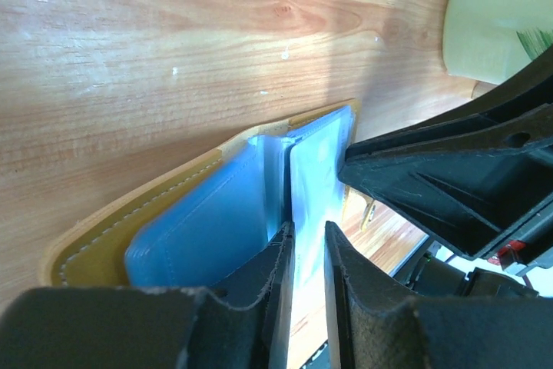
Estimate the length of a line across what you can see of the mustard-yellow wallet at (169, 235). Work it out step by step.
Real size ~ 13.2 cm
Endpoints: (38, 272), (343, 187)
Size in pixels = sqrt((343 - 38)**2 + (272 - 187)**2) = 317 px
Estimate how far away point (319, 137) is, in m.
0.148
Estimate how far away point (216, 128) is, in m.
0.115
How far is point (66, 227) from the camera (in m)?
0.088
